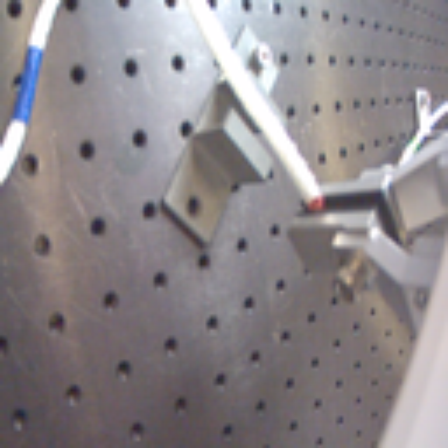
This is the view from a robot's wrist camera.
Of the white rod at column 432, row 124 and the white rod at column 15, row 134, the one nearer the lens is the white rod at column 15, row 134.
